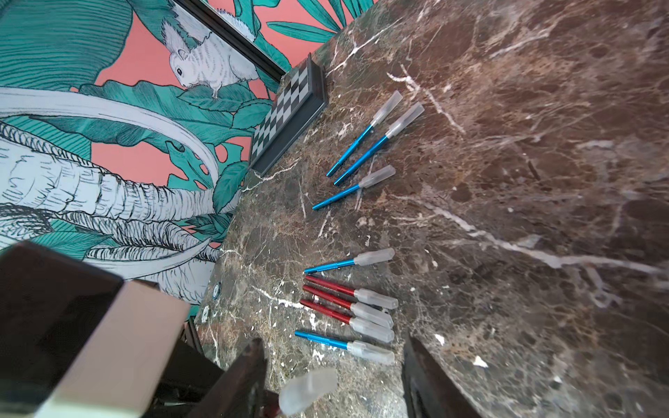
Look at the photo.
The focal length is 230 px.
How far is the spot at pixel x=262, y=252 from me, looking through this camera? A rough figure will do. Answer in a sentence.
It's 46 cm away.

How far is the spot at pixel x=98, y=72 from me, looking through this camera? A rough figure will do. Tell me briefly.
Approximately 52 cm.

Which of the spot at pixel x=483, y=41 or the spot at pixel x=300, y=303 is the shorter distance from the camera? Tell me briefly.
The spot at pixel x=483, y=41.

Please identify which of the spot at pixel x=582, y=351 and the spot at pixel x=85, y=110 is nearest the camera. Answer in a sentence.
The spot at pixel x=582, y=351 is the nearer one.

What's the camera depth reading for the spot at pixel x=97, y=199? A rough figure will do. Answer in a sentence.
That's 54 cm.

